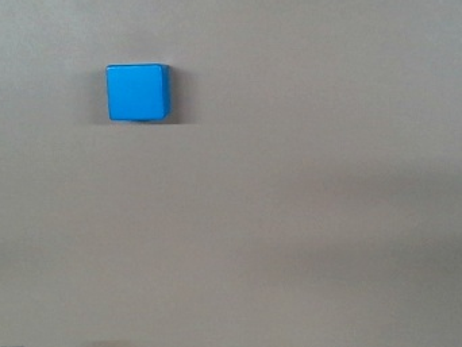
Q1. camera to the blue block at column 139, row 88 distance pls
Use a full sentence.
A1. The blue block at column 139, row 88 sits 464 mm from the camera.

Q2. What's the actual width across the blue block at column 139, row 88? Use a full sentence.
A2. A gripper closing on the blue block at column 139, row 88 needs an opening of about 55 mm.

